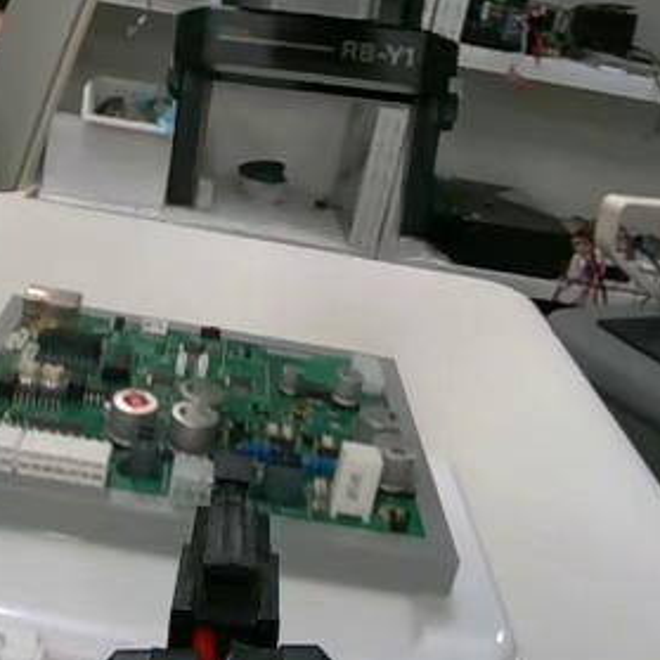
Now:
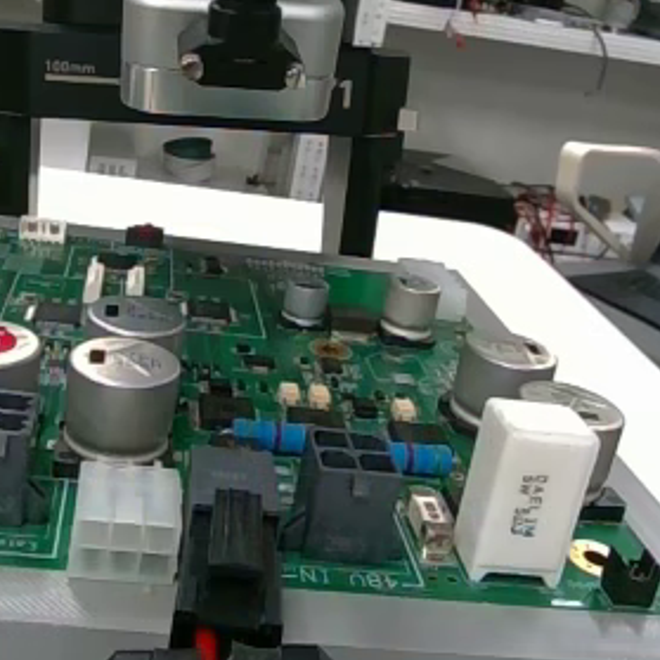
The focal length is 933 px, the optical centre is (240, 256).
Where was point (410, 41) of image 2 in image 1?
[474, 82]
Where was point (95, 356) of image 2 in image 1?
[181, 410]
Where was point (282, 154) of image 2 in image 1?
[350, 181]
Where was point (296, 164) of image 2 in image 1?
[362, 193]
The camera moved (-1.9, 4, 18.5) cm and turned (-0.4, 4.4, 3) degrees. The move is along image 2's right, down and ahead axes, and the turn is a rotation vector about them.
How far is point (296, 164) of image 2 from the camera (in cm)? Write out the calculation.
Match in image 1: (362, 193)
Lens distortion: small
With the camera's turn undone = (362, 193) rotated by (0.4, -4.4, -3) degrees = (286, 183)
Parallax in y = 183 - 164 = 19 px
Pixels from centre = 183 - 256 = -73 px
Depth = (focal length * move down - pixels from centre * move ahead) / parallax = (933 * 4 - (-73) * 18.5) / 19 = (3732 - (-1350.5)) / 19 = 5082.5 / 19 = 267.5 cm
